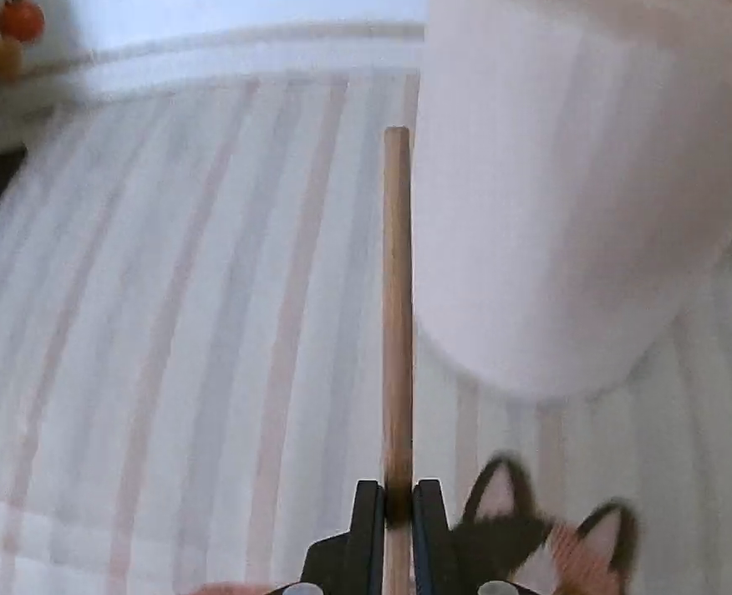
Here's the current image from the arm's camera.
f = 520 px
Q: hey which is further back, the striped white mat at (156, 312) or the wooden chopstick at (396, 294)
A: It would be the striped white mat.
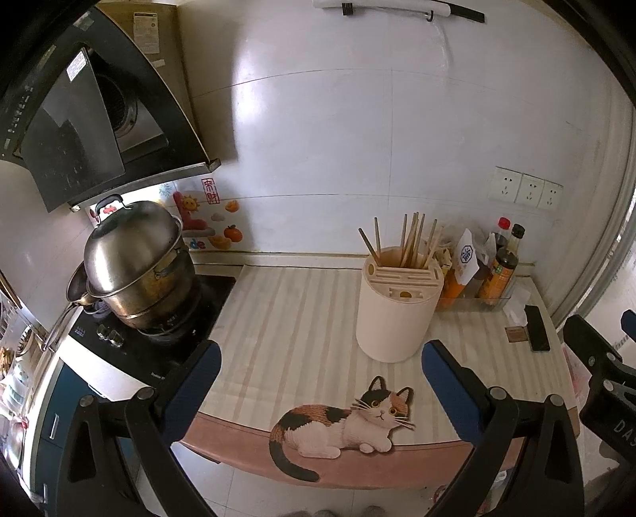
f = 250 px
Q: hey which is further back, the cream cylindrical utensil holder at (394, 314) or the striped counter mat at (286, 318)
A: It would be the striped counter mat.
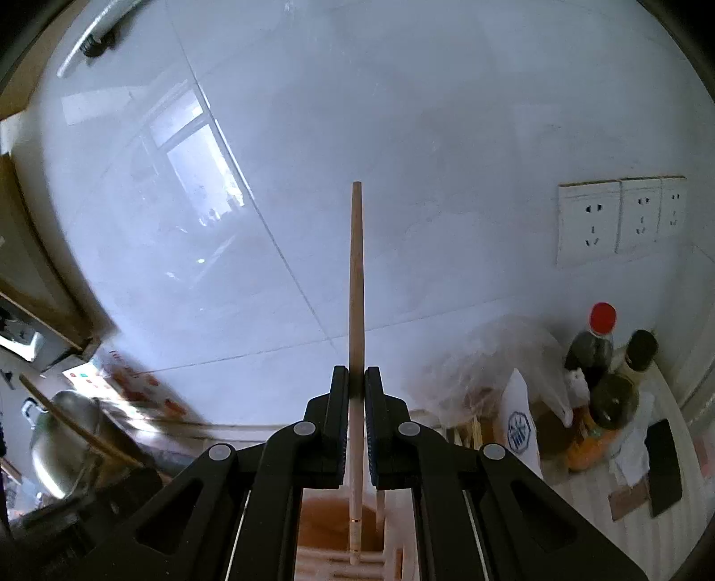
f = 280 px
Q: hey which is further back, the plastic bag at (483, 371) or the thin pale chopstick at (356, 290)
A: It would be the plastic bag.
